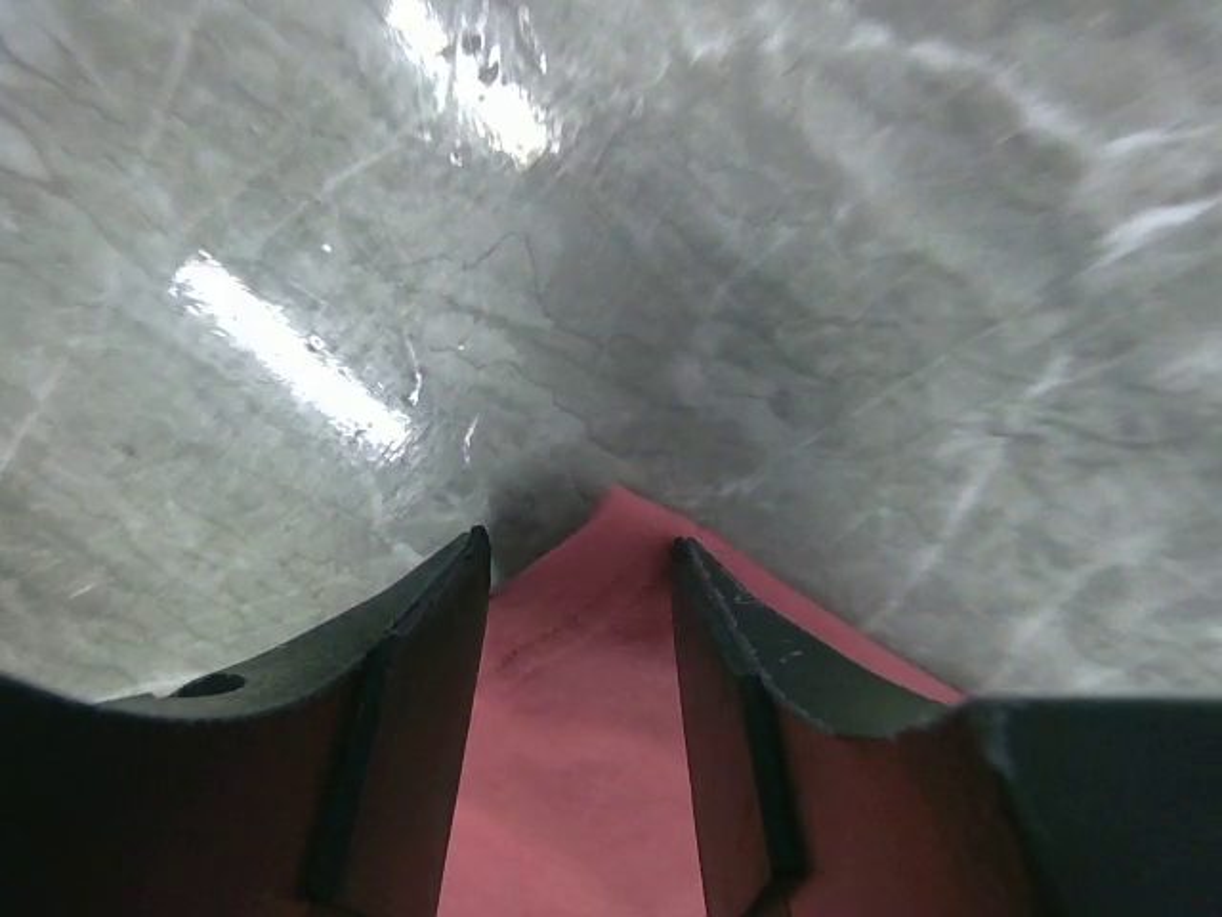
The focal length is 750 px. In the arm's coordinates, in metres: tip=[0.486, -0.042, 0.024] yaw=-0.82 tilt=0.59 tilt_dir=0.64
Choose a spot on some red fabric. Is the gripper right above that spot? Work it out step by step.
Red fabric: at (575, 801)
Going straight down, the gripper lands at: (577, 535)
Offset right in the image ~ 0.000 m
Offset up in the image ~ -0.071 m
Image right, in the arm's axes = (cos(yaw), sin(yaw)) = (cos(-0.82), sin(-0.82)) = (0.682, -0.731)
Image up, in the arm's axes = (-sin(yaw), cos(yaw)) = (0.731, 0.682)
Move = offset right * image right + offset up * image up = 0.000 * (0.682, -0.731) + (-0.071) * (0.731, 0.682) = (-0.052, -0.048) m
Goal = tip + move = (0.486, -0.042) + (-0.052, -0.048) = (0.434, -0.090) m
Distance to move = sqrt((-0.052)**2 + (-0.048)**2) = 0.071 m
Lined up (within 0.02 m)? 0.071 >= 0.02, so no
